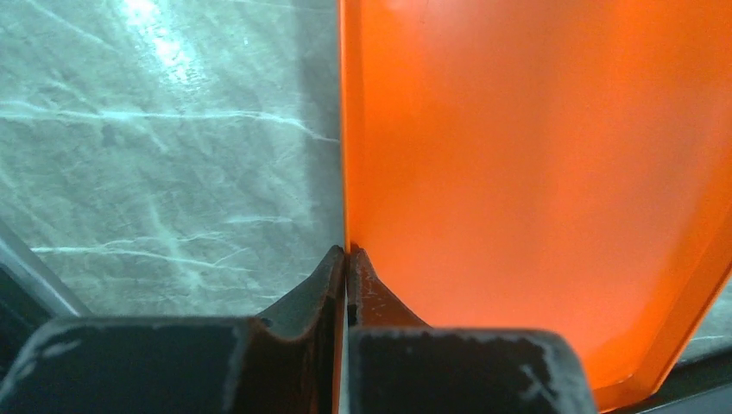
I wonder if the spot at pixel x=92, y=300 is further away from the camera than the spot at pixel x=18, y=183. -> yes
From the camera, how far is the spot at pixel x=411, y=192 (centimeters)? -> 15 cm
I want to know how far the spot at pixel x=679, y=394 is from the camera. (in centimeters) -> 23 cm
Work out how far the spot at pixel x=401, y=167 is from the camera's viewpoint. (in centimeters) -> 15 cm
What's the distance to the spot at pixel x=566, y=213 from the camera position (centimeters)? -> 17 cm
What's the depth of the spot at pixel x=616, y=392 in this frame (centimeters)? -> 24 cm
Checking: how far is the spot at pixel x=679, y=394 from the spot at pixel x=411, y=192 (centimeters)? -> 23 cm
